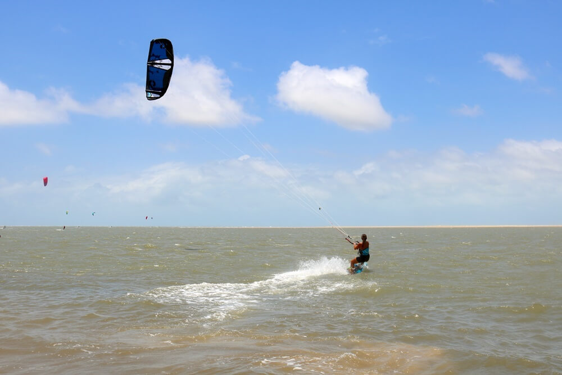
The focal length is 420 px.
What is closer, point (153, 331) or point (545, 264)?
point (153, 331)

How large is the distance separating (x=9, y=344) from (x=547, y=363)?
8.85m

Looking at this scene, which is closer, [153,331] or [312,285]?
[153,331]

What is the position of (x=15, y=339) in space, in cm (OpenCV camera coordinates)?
(-471, 270, 753)

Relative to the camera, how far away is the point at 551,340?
8.06 metres

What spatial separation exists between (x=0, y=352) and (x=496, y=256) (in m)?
25.9

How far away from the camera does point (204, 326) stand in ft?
28.7

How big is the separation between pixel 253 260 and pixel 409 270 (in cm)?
879

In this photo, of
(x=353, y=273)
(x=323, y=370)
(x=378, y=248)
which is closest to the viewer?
(x=323, y=370)

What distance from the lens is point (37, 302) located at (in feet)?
36.6

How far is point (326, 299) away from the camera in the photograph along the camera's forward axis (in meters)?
12.2

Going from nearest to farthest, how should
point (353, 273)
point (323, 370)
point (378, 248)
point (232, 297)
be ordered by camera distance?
point (323, 370) < point (232, 297) < point (353, 273) < point (378, 248)

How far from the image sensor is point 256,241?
49719 mm

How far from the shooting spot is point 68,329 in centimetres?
841

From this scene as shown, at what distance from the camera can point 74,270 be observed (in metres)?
18.1

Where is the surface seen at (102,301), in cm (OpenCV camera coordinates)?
(-478, 305, 1132)

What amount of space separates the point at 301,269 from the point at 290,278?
3.30 meters

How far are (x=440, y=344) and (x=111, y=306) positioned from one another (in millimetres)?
7866

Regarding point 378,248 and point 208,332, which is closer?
point 208,332

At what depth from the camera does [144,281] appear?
1534 centimetres

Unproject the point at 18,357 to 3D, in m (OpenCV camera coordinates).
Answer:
(-4.05, 2.62, 6.54)

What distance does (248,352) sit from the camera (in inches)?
270

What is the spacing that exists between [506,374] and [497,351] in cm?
110
